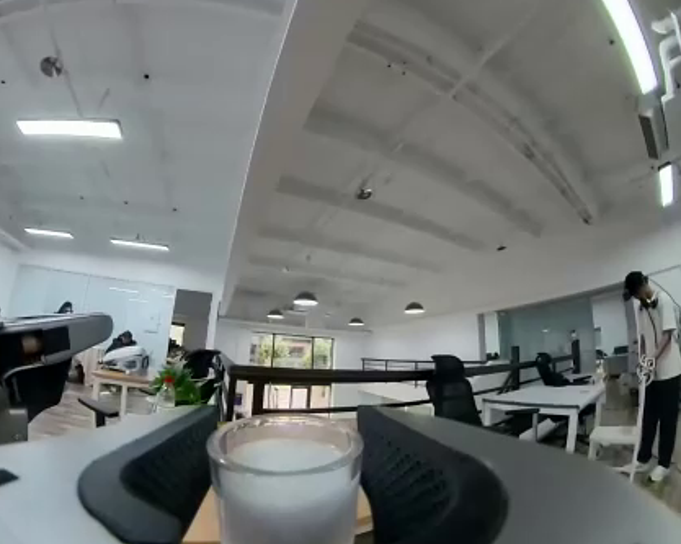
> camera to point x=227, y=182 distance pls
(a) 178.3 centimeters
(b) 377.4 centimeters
(b) 377.4 centimeters
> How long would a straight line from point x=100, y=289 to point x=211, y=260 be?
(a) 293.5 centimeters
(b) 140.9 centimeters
(a) 293.5 centimeters
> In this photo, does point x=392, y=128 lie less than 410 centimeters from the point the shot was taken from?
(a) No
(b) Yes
(b) Yes
